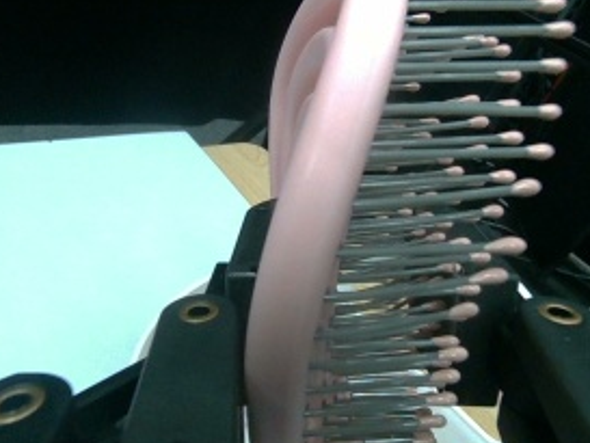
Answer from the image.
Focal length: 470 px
Would the hairbrush near column 323, row 204 be more than 4 cm from the camera in this shot?

Yes.

Give me the range from the camera to the surface at column 94, row 83. Tell me briefly.

Roughly 118 cm.

The surface at column 158, row 98 — depth? Tell me briefly.

132 cm from the camera.

Tell me how far into the scene the surface at column 44, row 253 sits, measured from the camera. Tell me briefly.

Close to 29 cm.

